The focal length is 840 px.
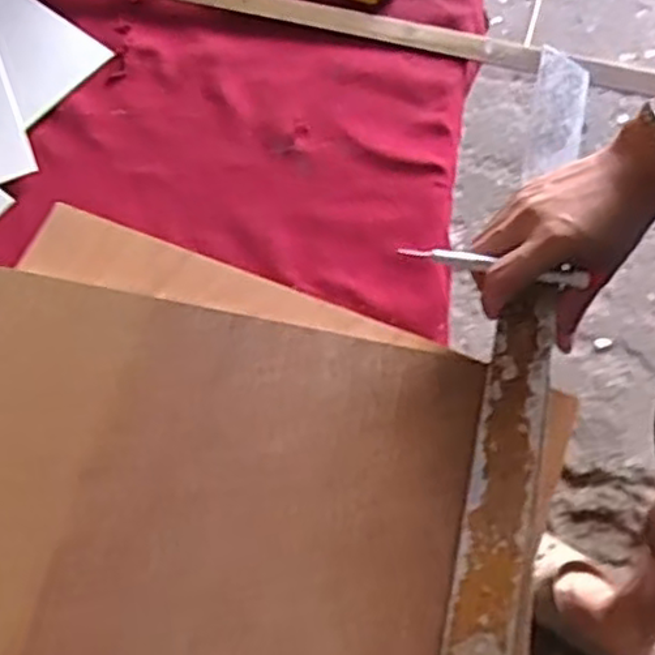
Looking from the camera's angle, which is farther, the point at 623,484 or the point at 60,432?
the point at 623,484

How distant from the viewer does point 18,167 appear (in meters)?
0.645

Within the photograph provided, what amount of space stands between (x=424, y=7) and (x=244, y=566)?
18.51 inches

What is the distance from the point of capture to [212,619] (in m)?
0.516

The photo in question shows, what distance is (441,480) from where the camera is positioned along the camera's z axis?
1.786ft

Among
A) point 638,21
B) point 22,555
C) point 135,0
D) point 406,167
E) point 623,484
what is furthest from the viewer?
point 638,21

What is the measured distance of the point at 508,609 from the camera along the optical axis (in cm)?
50.9

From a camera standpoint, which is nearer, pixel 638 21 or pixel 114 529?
pixel 114 529

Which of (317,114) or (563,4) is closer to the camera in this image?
(317,114)

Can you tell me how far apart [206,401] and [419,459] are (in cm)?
14.3

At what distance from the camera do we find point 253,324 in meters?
0.585

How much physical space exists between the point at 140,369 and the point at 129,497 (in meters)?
0.084

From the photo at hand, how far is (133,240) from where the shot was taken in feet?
2.022

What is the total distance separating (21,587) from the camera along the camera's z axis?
0.527 metres

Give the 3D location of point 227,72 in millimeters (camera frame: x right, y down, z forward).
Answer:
(-83, -211, 677)

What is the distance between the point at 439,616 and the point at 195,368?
0.213m

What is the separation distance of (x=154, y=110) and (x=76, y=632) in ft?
1.258

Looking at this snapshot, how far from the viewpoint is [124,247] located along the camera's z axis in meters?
0.613

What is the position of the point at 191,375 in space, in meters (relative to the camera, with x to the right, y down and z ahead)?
(-0.092, 0.031, 0.574)

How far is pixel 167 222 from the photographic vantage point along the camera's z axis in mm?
623

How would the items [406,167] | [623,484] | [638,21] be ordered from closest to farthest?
1. [406,167]
2. [623,484]
3. [638,21]

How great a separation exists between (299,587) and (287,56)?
405 mm

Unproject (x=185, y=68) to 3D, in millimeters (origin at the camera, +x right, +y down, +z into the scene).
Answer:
(-118, -216, 680)
